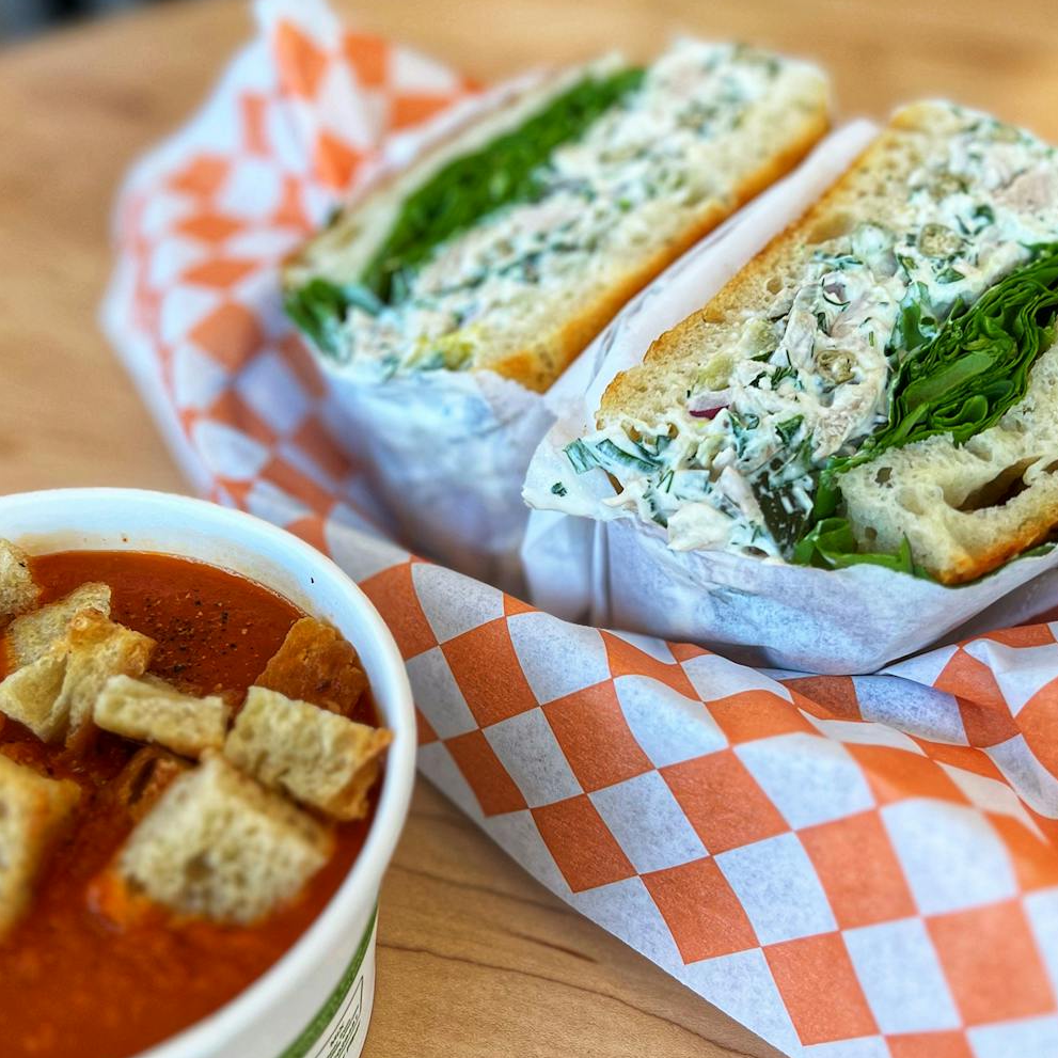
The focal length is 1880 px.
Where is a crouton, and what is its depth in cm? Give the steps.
Position in the image: (216, 852)
Edges: (97, 885), (322, 825)
Apparent span = √((322 - 97)² + (885 - 825)²) = 233 px
Physical span ≈ 3.3 cm
Distance from the camera = focal length × physical span / apparent span = 1880 × 3.3 / 233 = 26.6 cm
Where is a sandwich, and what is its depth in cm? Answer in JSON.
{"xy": [911, 363], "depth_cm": 33.7}
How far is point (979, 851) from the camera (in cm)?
28.2
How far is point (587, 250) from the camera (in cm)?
40.2
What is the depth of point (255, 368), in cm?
43.6
